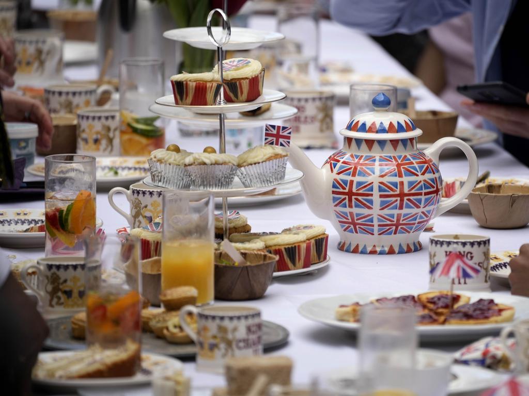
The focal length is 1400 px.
range to the ceramic mug @ (223, 333) = 1.56 meters
point (103, 285) depth (from camera) = 1.59 meters
depth at the union jack teapot @ (380, 183) = 1.98 meters
depth at the teapot lid @ (380, 123) = 2.02 meters
point (119, 292) z-depth = 1.58 meters
